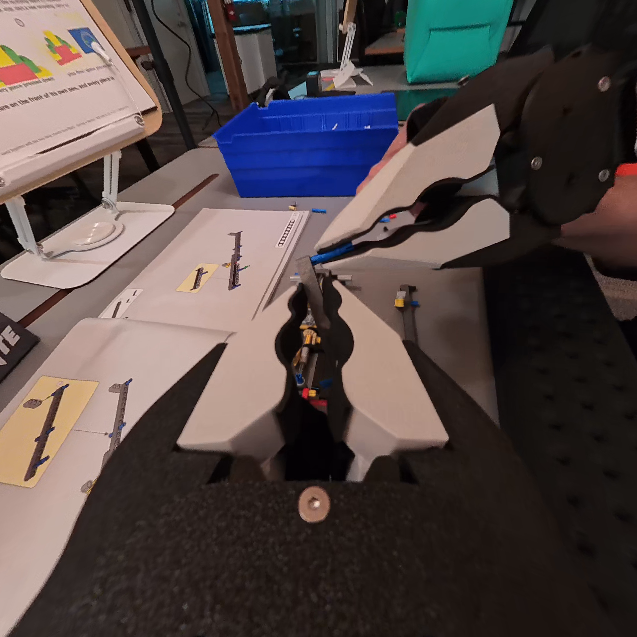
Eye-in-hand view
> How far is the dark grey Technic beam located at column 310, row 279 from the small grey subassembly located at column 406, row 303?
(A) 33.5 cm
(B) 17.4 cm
B
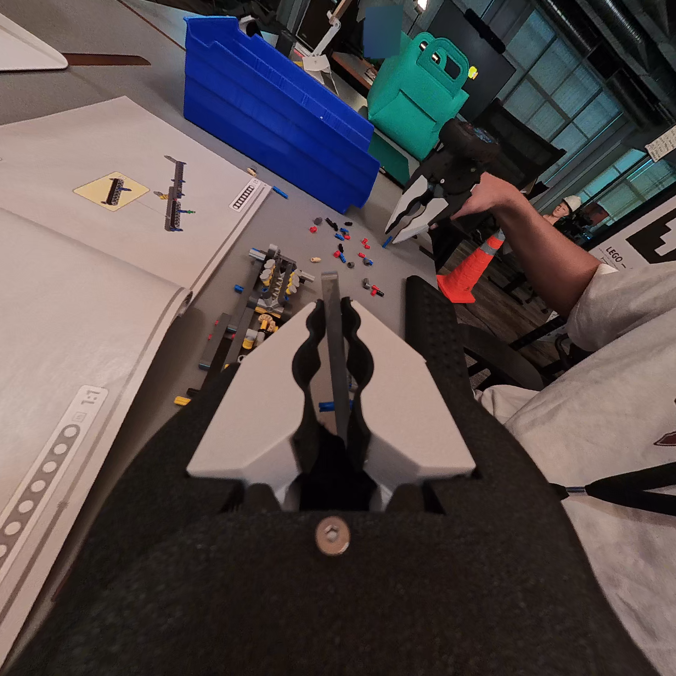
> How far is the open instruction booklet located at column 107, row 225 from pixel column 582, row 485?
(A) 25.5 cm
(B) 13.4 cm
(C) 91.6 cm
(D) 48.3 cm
D
